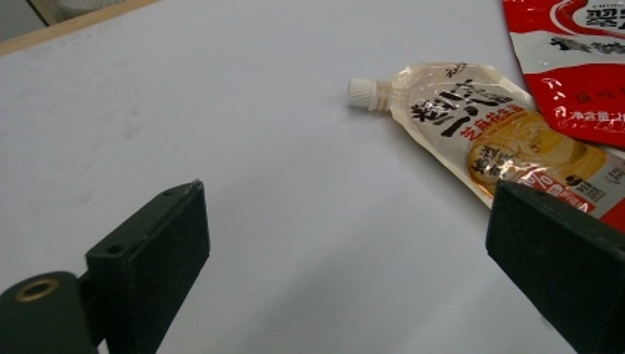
1. Does the surface at (184, 139) appear closer to the camera than the pouch at (501, 139) in this picture?
No
2. which one is more distant the surface at (344, 235) or the surface at (353, 148)
Use a full sentence.
Seen from the camera, of the surface at (344, 235) and the surface at (353, 148) the further one is the surface at (353, 148).
3. Less than 10 inches between the lens and the surface at (142, 193)?
Yes
4. Check: the surface at (232, 176) nearer than 4.5 inches to camera?
No
5. distance from camera to the surface at (24, 158)? I need it in inches. Use a full sentence.
From where the picture was taken, the surface at (24, 158) is about 8 inches away.
6. what depth is the surface at (360, 98) at
I need it in inches. Use a full sentence.
The surface at (360, 98) sits 8 inches from the camera.
